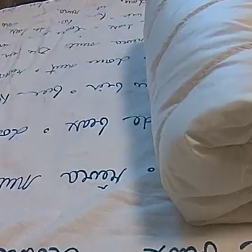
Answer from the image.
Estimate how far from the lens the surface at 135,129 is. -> 27.5 centimeters
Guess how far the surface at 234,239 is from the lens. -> 17.1 centimeters
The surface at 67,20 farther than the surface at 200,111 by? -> 43.8 centimeters
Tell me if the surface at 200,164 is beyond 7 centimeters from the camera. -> Yes
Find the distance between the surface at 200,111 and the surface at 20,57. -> 37.7 centimeters
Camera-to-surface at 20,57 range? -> 46.7 centimeters
